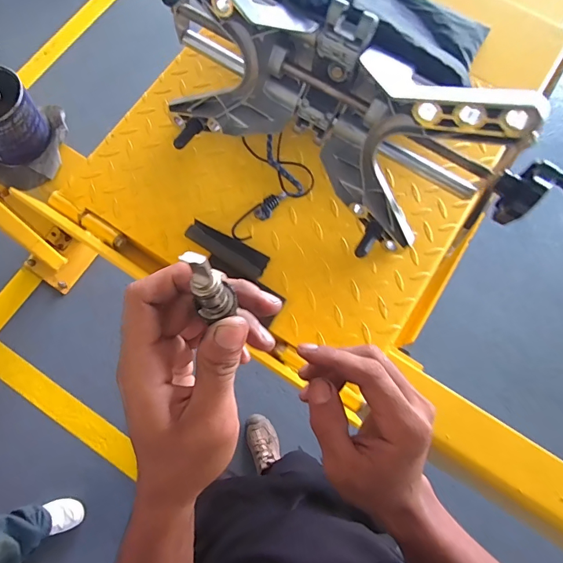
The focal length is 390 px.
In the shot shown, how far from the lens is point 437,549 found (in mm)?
313

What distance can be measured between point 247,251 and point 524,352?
162.5 cm

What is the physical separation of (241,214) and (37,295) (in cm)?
127.2

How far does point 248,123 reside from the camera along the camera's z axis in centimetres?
52.8

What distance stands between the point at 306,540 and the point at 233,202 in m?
0.415

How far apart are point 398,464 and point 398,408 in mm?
39

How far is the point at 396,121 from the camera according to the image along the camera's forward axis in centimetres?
44.8

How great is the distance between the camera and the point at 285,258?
535 millimetres

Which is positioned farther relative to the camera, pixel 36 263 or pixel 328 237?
pixel 36 263

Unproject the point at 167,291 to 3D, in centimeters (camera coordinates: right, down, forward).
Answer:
(-6.2, 0.5, 20.2)

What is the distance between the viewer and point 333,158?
0.525 metres

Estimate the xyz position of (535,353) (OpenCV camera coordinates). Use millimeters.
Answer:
(1004, 295, 1749)

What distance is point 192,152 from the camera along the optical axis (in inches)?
22.08

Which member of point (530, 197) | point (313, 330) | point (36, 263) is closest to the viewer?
point (530, 197)

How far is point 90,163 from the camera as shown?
545 millimetres

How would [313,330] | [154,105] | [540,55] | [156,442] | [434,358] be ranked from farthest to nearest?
[434,358] → [540,55] → [154,105] → [313,330] → [156,442]

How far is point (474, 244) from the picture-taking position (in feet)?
5.671

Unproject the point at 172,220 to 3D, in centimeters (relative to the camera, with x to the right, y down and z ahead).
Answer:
(-15.3, -8.3, 52.9)

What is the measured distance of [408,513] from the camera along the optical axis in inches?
11.96

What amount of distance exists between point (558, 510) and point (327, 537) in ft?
1.060

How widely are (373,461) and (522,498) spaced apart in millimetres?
392

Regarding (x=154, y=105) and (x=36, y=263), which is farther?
(x=36, y=263)

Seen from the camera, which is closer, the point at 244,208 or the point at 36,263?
the point at 244,208
